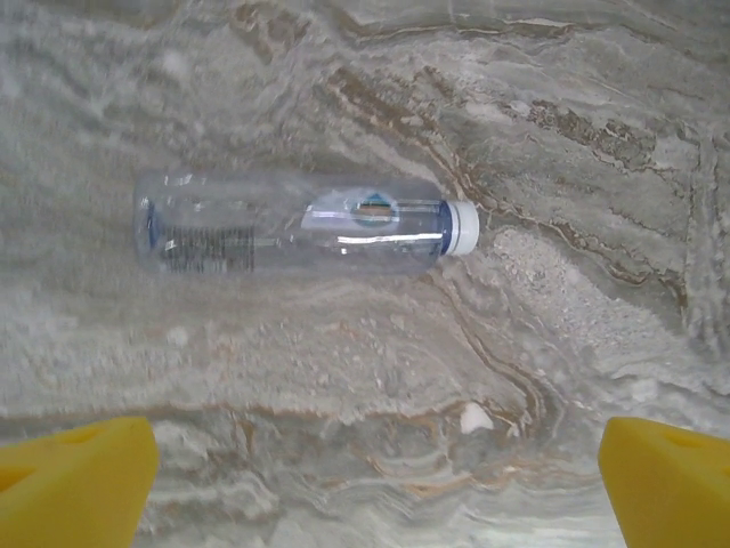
Measured from the fingertips in the gripper frame, the bottle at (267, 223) lies 52 millimetres left, 1 millimetre up and 135 millimetres forward.
